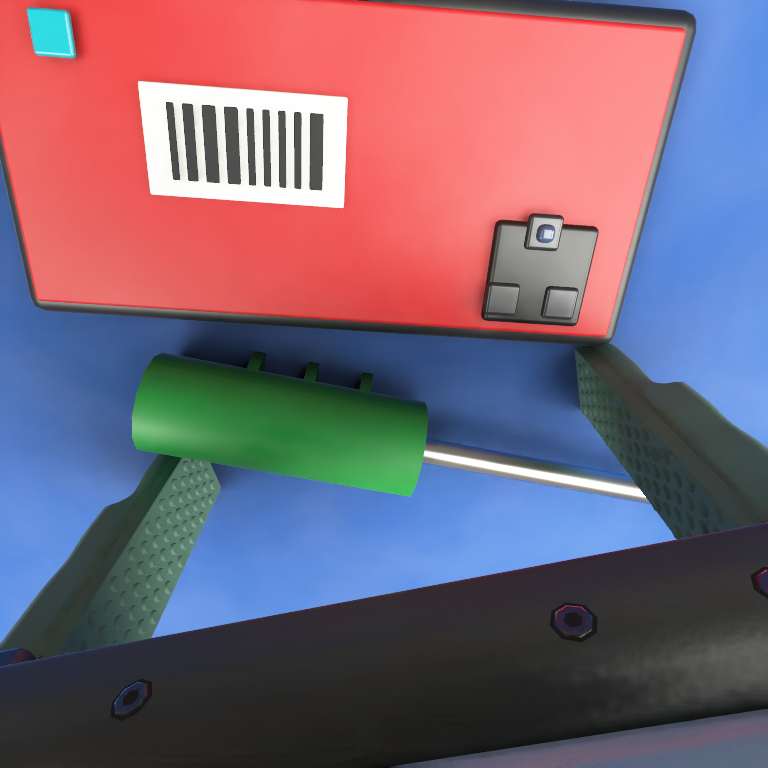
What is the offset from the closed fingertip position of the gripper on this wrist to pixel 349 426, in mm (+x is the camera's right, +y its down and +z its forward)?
(-9, -1, -25)

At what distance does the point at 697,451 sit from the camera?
9.2cm

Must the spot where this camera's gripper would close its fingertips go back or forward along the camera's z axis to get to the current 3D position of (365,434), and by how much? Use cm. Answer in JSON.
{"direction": "back", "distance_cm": 2.5}

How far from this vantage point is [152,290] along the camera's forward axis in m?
0.13

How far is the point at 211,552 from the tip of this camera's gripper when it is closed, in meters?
0.08

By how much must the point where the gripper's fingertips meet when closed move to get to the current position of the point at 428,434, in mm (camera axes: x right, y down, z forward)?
(12, 4, 2)

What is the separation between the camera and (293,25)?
10.3 cm

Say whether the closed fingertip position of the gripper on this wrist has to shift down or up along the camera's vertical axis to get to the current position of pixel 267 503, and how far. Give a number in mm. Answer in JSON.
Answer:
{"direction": "down", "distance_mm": 27}

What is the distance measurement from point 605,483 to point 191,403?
0.11 metres

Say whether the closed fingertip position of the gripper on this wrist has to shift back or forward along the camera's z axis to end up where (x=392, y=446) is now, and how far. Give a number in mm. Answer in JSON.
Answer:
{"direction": "back", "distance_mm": 25}

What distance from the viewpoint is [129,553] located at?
0.365 ft

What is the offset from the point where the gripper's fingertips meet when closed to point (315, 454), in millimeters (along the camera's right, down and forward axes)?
(-18, 6, -26)

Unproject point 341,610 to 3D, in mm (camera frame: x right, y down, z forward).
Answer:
(-5, 28, 64)

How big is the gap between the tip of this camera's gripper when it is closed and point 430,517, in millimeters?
38

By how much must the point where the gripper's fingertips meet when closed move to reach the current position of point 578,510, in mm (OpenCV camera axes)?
(61, 29, 14)

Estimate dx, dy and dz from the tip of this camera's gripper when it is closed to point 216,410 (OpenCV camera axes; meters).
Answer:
(-0.041, -0.005, -0.028)

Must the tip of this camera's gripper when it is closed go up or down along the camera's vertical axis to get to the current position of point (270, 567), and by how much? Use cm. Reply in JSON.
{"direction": "down", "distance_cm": 5.1}

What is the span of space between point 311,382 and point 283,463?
2.2 centimetres

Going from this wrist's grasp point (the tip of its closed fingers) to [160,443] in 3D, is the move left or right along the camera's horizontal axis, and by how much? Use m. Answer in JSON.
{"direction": "left", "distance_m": 0.055}
